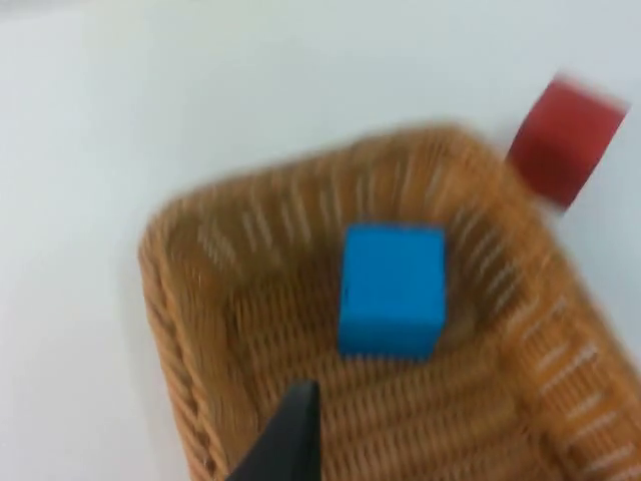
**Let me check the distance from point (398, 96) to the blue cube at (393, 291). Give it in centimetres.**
~19 centimetres

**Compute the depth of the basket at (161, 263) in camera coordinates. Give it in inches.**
~12 inches

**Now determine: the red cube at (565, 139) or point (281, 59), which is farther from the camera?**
Point (281, 59)

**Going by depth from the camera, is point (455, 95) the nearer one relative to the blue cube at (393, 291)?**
Nope

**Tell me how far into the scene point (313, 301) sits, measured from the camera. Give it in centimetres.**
~35 centimetres

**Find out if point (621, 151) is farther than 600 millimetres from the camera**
Nope

